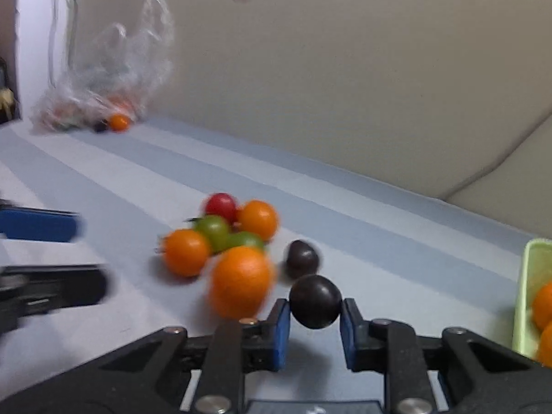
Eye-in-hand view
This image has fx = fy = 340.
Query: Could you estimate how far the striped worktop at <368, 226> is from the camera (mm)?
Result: Around 309 millimeters.
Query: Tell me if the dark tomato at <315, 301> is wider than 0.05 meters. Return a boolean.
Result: false
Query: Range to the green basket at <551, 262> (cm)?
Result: Roughly 20.6 centimeters from the viewpoint.
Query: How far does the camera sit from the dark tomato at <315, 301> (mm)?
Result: The dark tomato at <315, 301> sits about 133 millimeters away.
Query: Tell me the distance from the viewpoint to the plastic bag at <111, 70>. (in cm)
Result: I'd estimate 44.3 centimeters.
